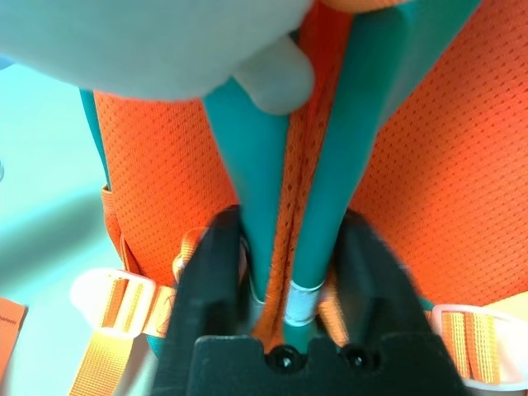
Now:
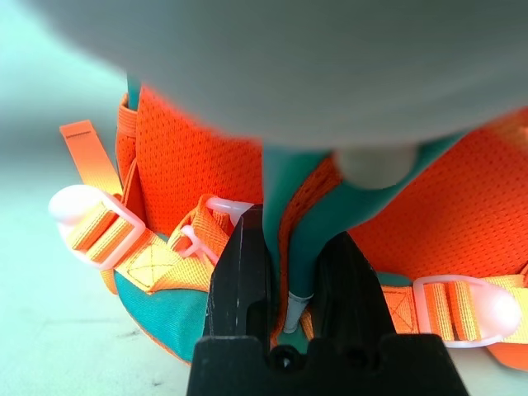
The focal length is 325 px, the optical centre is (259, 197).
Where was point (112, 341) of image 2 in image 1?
out of view
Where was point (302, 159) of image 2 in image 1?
moved
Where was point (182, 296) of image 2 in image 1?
out of view
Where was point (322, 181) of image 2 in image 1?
moved
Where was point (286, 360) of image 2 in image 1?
on the gripper
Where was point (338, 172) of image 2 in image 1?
moved
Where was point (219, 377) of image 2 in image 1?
on the gripper
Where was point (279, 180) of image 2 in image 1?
moved
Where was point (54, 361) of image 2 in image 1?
out of view
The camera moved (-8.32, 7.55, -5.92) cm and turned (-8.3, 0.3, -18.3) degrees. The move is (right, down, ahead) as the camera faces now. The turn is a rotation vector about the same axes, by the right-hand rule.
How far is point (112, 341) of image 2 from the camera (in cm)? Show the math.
In image 1: out of view, so can't triangulate
Depth by eye ≈ 18.2 cm
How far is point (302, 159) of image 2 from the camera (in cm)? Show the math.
In image 1: it moved, so can't triangulate
Depth by eye ≈ 7.4 cm
